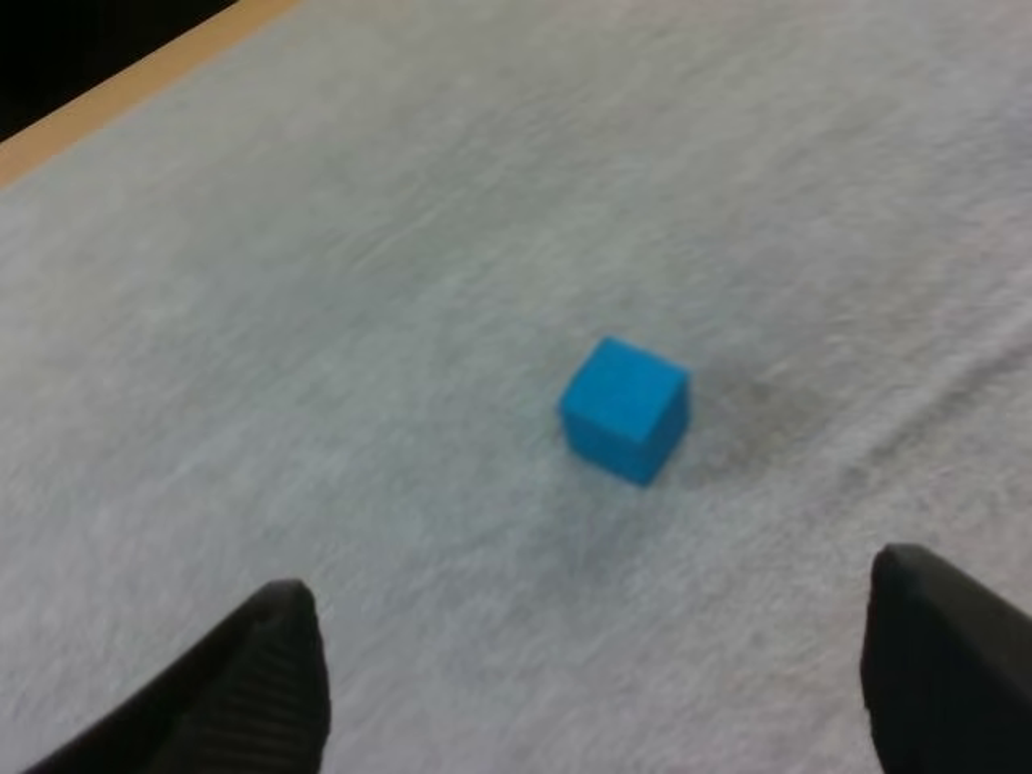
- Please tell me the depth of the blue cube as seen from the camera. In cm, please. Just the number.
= 34.6
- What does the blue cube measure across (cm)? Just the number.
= 4.8
